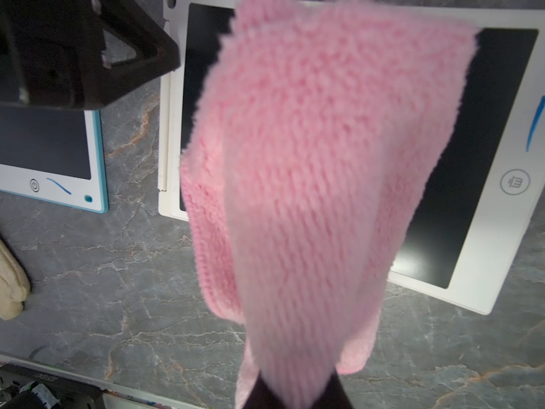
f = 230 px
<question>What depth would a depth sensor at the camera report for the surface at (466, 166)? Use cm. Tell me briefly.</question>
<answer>The camera is 12.4 cm from the surface at (466, 166).</answer>
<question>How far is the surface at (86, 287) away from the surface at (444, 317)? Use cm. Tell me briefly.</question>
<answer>~34.0 cm</answer>
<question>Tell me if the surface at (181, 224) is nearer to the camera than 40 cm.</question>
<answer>Yes</answer>
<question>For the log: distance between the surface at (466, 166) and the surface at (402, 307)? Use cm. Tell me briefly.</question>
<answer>Around 9.5 cm, point to point.</answer>
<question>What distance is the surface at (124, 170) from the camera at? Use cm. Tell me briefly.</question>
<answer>Looks like 21.7 cm.</answer>
